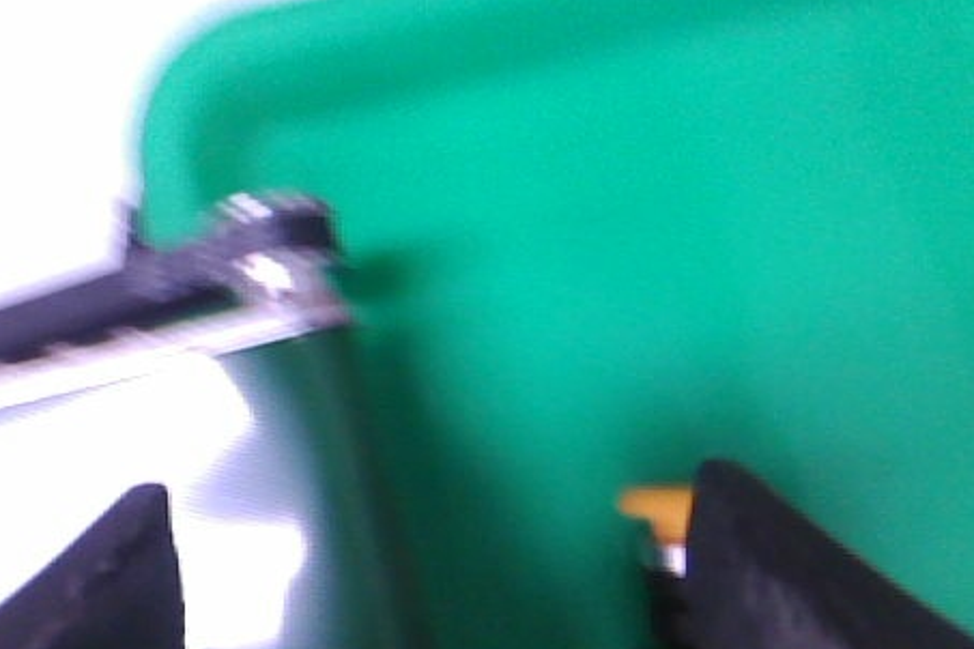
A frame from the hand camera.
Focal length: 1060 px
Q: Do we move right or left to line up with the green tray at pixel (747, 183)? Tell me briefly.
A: Right, judging by the image.
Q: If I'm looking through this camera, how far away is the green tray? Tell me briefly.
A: About 28.4 cm from the camera.
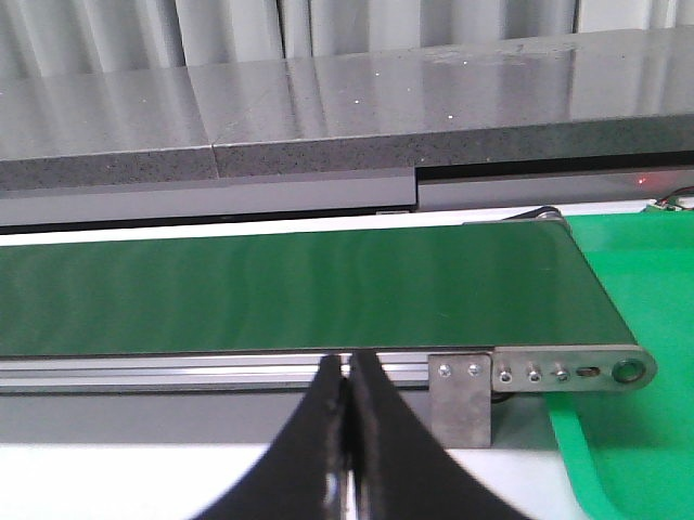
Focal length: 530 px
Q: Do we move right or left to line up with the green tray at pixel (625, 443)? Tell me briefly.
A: Right, judging by the image.
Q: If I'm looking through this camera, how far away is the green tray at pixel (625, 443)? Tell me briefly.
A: About 30.7 cm from the camera.
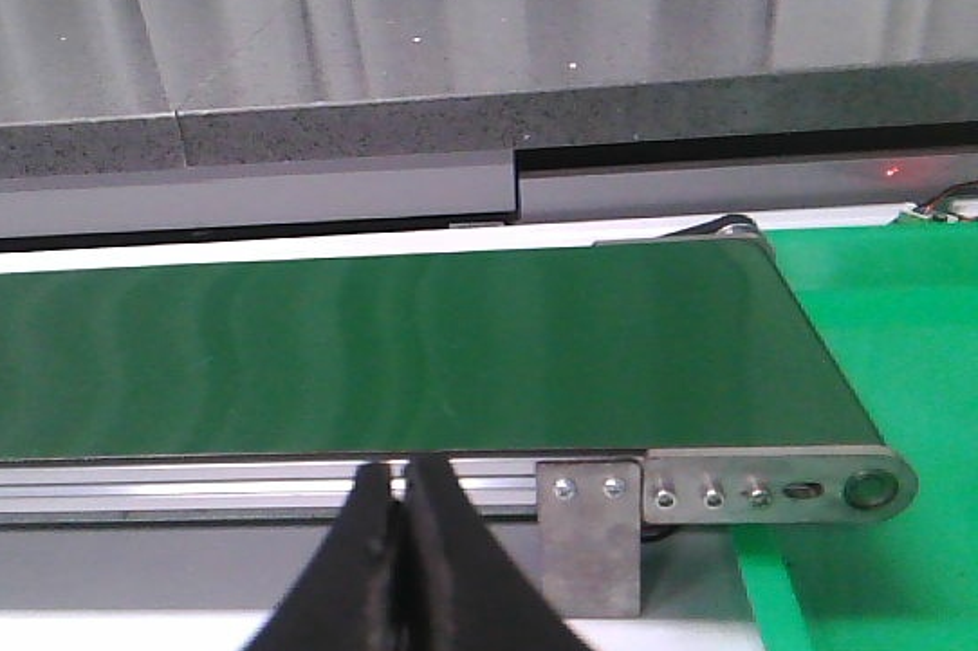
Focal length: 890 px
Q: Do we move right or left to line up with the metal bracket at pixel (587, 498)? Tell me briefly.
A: Right, judging by the image.
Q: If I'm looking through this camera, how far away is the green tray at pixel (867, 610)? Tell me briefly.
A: About 30.6 cm from the camera.
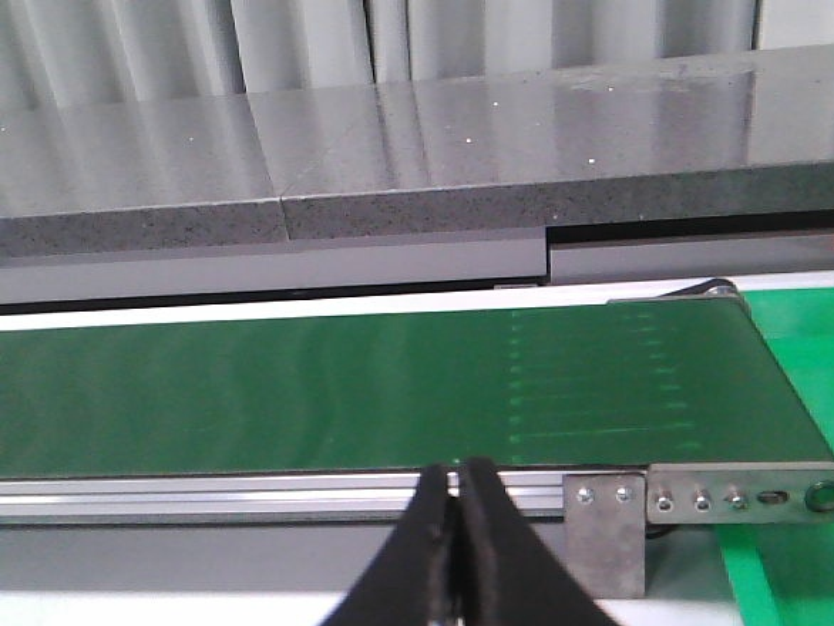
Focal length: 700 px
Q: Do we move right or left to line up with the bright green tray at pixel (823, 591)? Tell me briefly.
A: Right, judging by the image.
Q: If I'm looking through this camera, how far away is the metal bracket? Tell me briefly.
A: About 29.4 cm from the camera.
